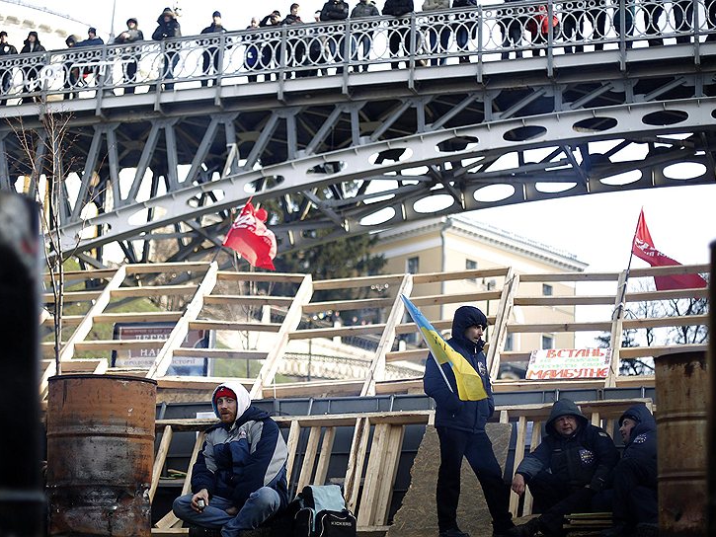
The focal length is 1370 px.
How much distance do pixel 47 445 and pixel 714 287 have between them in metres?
7.60

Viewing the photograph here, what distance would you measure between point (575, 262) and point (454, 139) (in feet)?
169

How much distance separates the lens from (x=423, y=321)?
33.9 ft

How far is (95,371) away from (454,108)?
9.19 m

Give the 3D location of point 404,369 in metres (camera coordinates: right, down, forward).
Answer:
(1.48, 3.24, 43.95)

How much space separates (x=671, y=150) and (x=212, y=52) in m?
8.19

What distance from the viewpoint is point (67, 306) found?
2445cm

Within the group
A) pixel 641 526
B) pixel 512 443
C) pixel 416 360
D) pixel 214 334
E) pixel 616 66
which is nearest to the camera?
pixel 641 526

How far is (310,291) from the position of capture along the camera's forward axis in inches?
652

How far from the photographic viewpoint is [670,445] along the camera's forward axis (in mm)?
8374

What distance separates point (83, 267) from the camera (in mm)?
31256

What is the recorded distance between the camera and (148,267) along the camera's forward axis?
18.7m

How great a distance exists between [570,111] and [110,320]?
855 cm

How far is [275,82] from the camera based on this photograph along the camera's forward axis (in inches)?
931

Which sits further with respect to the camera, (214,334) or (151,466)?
(214,334)

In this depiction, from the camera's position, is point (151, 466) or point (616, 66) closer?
point (151, 466)

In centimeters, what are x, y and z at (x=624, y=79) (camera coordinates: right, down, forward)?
(425, -301, 2200)

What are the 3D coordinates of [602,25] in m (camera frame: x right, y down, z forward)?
(3.92, -3.90, 22.10)

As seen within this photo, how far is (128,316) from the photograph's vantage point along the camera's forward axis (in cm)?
1694

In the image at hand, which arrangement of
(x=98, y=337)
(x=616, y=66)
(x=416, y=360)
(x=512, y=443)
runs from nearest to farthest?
(x=512, y=443)
(x=616, y=66)
(x=98, y=337)
(x=416, y=360)

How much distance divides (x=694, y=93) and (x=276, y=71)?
273 inches

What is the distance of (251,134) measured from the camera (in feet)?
82.1

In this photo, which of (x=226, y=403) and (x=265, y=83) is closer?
(x=226, y=403)
